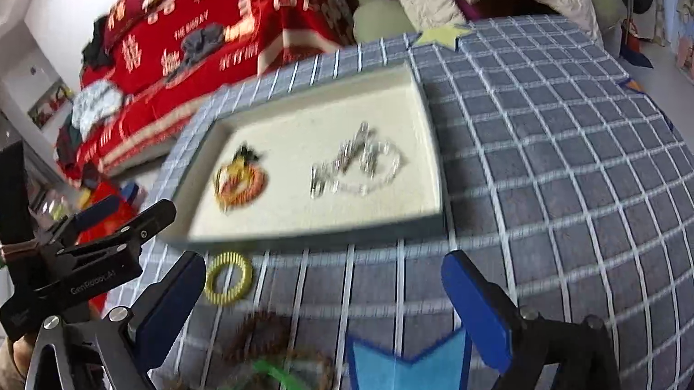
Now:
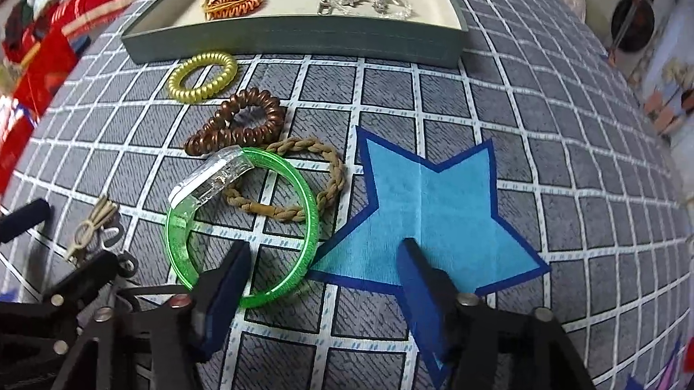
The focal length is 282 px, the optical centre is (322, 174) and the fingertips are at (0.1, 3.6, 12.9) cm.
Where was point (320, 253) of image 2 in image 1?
out of view
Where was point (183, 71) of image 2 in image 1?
[212, 272]
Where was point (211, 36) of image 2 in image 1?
[226, 240]
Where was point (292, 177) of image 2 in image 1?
out of view
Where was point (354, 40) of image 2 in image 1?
[341, 236]
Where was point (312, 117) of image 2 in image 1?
[311, 326]
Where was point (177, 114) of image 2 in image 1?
[215, 315]
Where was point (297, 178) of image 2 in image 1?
out of view
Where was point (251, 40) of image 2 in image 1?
[258, 243]
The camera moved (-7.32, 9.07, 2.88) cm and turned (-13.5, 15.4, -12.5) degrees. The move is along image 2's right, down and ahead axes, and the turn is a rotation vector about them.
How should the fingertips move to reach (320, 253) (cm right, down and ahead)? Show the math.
Same point in image 1: out of view, so can't triangulate
Depth by eye ≈ 12.7 cm
Right of the camera = (x - centre x) · depth / focal length = (320 - 322) · 12.7 / 282 = -0.1 cm
Down from the camera = (y - centre y) · depth / focal length = (253 - 174) · 12.7 / 282 = 3.6 cm
Offset = (right, down, depth) - fingertips = (-0.1, 3.6, 12.7) - (0.1, 3.6, 12.9) = (-0.2, 0.0, -0.2) cm
Between the fingers? yes
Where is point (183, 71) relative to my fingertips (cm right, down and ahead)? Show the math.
Same point in image 1: (212, 272)
Lens distortion: too large to triangulate
Depth by eye ≈ 19.4 cm
Right of the camera ≈ -11.1 cm
Down from the camera ≈ -8.2 cm
Offset = (right, down, depth) - fingertips = (-11.1, -8.2, 19.4) - (0.1, 3.6, 12.9) = (-11.2, -11.8, 6.5) cm
Between the fingers? no
